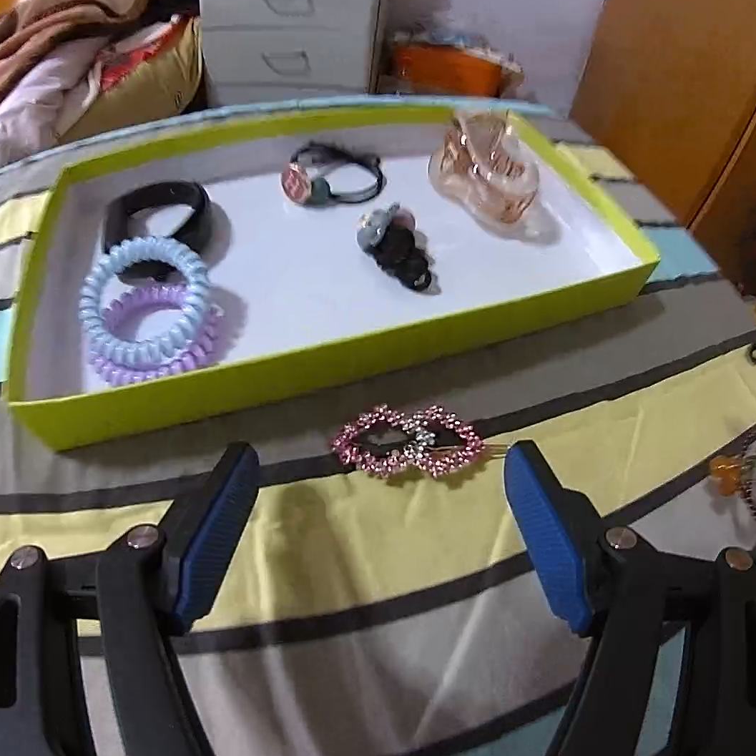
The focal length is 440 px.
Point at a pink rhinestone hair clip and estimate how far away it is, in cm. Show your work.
Location: (388, 440)
Edge pixels: (332, 441), (483, 441)
Apparent size = 483 - 332 = 151 px
Physical size ≈ 5.1 cm
Distance = focal length × physical size / apparent size = 440 × 5.1 / 151 = 14.9 cm
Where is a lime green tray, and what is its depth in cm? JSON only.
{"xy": [86, 414], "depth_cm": 11.4}
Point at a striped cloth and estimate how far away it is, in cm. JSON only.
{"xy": [380, 627], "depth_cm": 11.0}
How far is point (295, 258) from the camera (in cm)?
19.2
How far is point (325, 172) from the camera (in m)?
0.237
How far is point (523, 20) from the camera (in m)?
1.021
